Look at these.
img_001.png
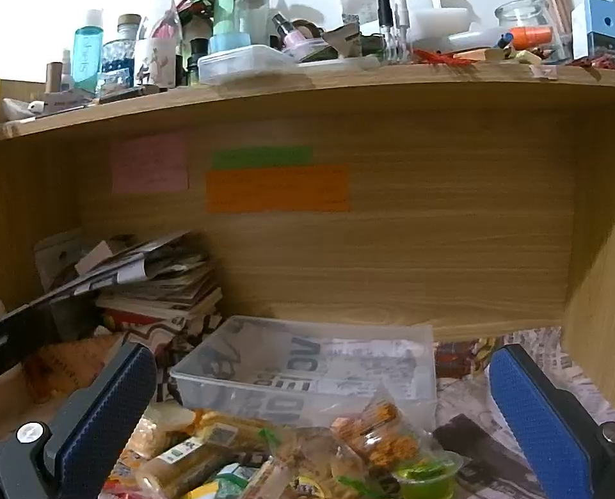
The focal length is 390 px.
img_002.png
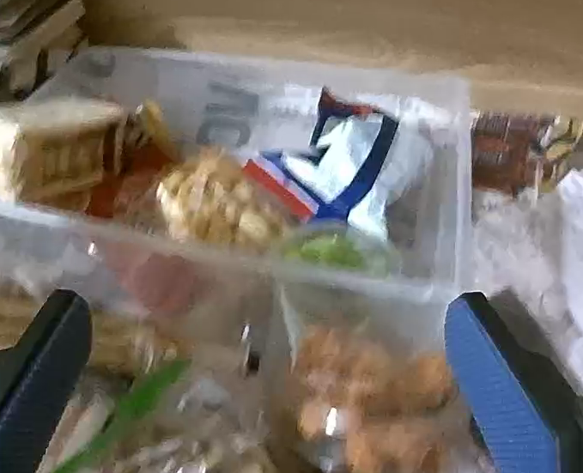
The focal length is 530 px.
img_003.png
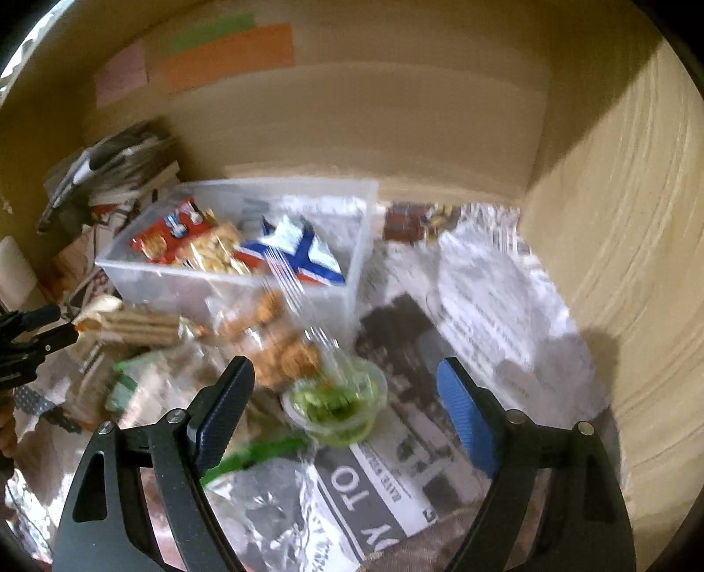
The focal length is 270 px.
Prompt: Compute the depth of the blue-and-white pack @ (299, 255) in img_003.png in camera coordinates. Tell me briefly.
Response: It's about 19.8 centimetres away.

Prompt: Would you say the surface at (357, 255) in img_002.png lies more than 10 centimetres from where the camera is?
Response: Yes

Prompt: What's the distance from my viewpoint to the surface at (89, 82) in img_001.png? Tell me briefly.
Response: 43.4 centimetres or so.

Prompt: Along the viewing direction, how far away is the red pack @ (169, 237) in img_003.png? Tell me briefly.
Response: The camera is 22.6 centimetres from the red pack @ (169, 237) in img_003.png.

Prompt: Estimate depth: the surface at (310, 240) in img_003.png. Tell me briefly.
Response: I'd estimate 20.7 centimetres.

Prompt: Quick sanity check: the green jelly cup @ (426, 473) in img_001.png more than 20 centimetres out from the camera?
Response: Yes

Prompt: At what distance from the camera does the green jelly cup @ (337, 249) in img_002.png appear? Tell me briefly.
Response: Somewhere near 23.7 centimetres.

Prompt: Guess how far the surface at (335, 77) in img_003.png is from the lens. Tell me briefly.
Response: Approximately 24.1 centimetres.

